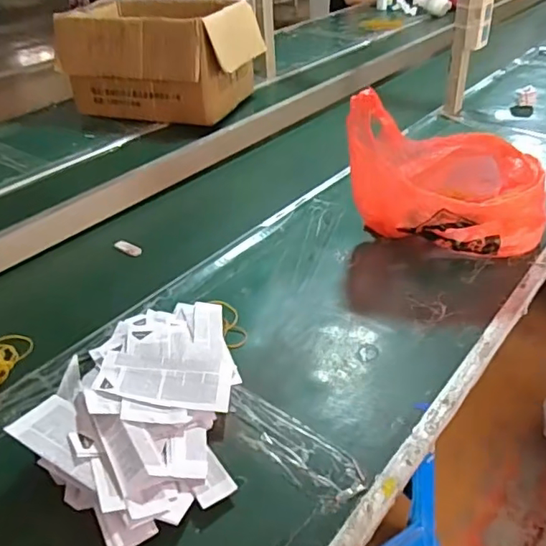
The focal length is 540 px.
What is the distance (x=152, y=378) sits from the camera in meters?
0.590

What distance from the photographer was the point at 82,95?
4.332ft

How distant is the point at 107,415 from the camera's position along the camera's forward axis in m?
0.541

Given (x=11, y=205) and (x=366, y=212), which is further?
(x=11, y=205)

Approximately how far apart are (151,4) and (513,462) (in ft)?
4.783

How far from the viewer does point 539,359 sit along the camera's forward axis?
1569 mm

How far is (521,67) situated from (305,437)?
4.400 ft

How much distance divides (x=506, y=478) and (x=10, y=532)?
1139 millimetres

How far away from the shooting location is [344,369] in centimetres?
63.2

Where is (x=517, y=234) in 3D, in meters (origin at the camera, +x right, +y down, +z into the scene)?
(0.354, -0.056, 0.781)

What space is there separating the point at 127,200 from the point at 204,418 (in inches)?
18.74

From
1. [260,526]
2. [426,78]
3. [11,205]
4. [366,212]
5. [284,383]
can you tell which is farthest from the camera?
[426,78]

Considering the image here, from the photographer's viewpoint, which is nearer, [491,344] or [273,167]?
[491,344]

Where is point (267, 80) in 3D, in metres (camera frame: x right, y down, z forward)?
(-0.014, -0.542, 1.513)

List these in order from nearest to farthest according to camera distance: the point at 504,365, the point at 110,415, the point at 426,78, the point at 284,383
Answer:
the point at 110,415 → the point at 284,383 → the point at 504,365 → the point at 426,78

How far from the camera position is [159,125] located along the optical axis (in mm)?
1281

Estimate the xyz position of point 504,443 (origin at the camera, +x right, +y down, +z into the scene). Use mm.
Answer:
(575, 423, 1351)

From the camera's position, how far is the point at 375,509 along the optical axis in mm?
492

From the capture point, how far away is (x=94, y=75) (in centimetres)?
127.4

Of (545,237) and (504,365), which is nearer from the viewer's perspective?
(545,237)

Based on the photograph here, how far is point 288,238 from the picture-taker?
869mm

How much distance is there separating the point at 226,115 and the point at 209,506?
1.012 m

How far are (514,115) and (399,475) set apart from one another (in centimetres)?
101.1
